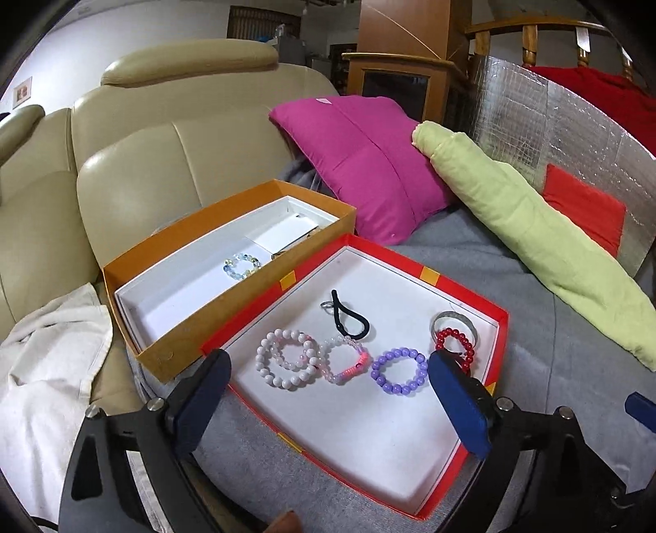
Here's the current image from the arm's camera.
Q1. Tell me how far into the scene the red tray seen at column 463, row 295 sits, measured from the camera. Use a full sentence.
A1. From the viewpoint of this photo, the red tray seen at column 463, row 295 is 30 centimeters away.

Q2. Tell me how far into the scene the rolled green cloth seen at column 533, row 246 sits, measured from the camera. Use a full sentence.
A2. From the viewpoint of this photo, the rolled green cloth seen at column 533, row 246 is 36 centimeters away.

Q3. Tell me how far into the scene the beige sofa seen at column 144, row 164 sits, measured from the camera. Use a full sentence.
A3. From the viewpoint of this photo, the beige sofa seen at column 144, row 164 is 33 centimeters away.

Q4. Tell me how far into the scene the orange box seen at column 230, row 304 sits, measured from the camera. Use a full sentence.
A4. From the viewpoint of this photo, the orange box seen at column 230, row 304 is 26 centimeters away.

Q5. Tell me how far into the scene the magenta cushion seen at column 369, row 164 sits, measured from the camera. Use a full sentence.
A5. From the viewpoint of this photo, the magenta cushion seen at column 369, row 164 is 41 centimeters away.

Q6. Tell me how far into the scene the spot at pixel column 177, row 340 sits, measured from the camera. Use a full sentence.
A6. From the viewpoint of this photo, the spot at pixel column 177, row 340 is 22 centimeters away.

